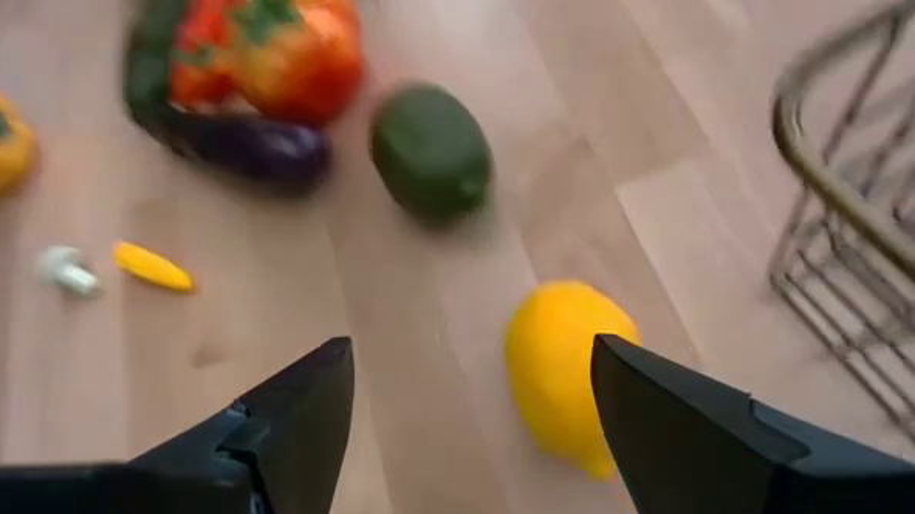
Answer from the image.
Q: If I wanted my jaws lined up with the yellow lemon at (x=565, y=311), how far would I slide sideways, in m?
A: 0.042 right
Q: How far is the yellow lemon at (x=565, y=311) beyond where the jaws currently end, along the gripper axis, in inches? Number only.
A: 2.6
